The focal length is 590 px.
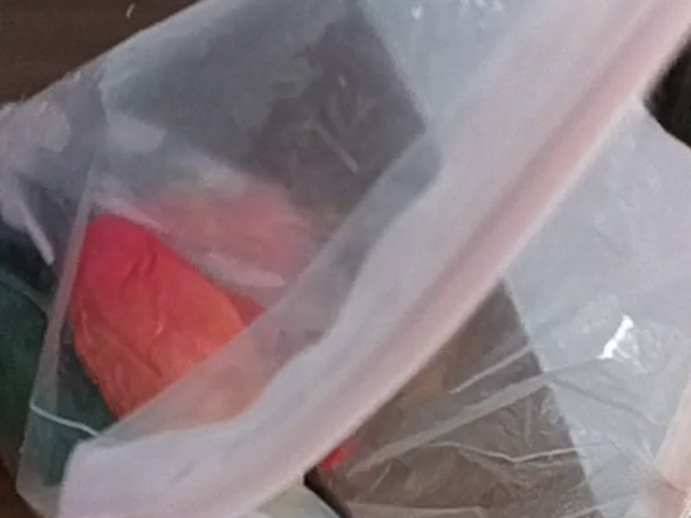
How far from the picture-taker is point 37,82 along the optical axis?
302 millimetres

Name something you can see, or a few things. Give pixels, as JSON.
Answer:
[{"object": "pale zipper strip", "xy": [468, 278]}]

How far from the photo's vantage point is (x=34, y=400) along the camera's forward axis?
8.70 inches

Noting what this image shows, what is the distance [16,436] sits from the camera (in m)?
0.218

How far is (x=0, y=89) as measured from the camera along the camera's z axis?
28.5cm

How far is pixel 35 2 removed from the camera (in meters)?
0.320

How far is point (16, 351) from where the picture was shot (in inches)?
8.85
